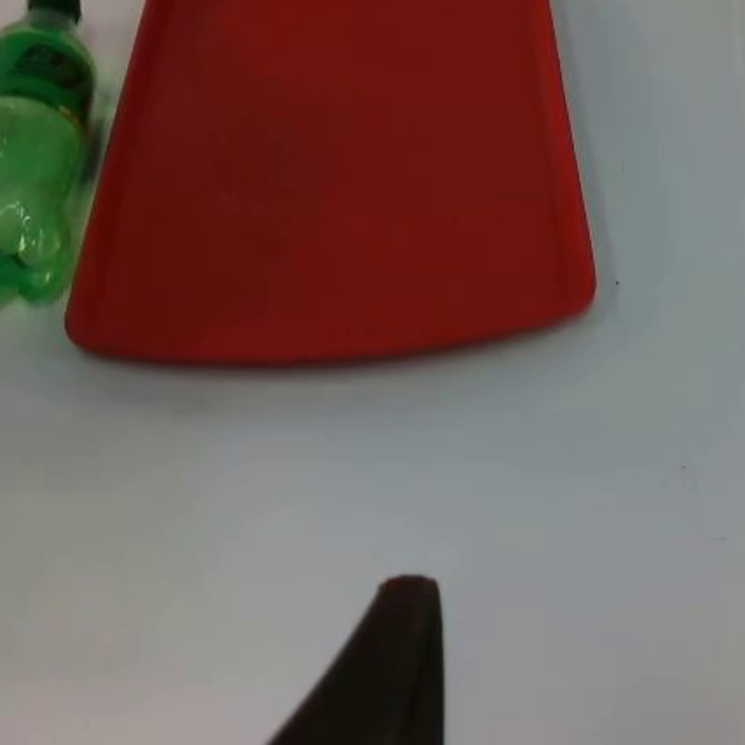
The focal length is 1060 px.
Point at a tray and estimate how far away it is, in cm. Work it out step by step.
Location: (335, 136)
Endpoints: (107, 150), (568, 118)
Size in the image = sqrt((568 - 107)**2 + (150 - 118)**2) = 462 px
Real size ~ 25.6 cm
Distance = focal length * real size / size in the image = 1060 * 25.6 / 462 = 58.7 cm
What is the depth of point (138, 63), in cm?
64.5
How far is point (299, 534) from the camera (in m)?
0.442
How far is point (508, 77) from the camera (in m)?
0.636
